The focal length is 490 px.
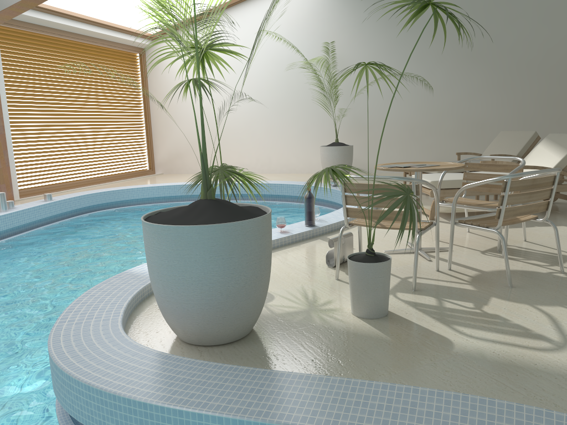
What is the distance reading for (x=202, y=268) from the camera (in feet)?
7.36

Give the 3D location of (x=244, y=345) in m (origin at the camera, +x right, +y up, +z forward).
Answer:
(-0.19, -0.66, 2.45)

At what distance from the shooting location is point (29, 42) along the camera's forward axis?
887cm

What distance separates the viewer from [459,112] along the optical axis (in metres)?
9.71

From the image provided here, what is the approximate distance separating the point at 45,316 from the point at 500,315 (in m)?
3.12

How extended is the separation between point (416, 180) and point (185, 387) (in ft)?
6.24

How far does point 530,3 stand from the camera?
8.99 m

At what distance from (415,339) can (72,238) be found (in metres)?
5.13

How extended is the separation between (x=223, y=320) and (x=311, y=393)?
2.18 feet

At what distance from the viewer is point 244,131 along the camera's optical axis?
11.3m

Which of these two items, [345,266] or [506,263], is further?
[345,266]

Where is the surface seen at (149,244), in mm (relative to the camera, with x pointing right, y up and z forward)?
(-643, -155, 2350)

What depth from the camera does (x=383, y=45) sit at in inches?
392

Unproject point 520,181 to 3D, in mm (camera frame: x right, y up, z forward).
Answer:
(1526, 198, 3159)

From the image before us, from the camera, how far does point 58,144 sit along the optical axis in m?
9.61

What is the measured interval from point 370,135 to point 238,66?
11.1 ft

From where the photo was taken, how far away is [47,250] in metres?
5.70

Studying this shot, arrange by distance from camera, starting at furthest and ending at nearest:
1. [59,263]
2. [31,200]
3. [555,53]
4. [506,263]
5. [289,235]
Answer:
[555,53] > [31,200] > [59,263] > [289,235] > [506,263]

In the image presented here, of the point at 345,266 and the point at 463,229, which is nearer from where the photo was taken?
the point at 345,266

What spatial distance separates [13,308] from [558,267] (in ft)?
13.5

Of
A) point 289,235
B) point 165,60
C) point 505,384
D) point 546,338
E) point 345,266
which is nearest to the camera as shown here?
point 505,384

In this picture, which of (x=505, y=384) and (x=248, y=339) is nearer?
(x=505, y=384)

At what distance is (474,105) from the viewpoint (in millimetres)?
9602
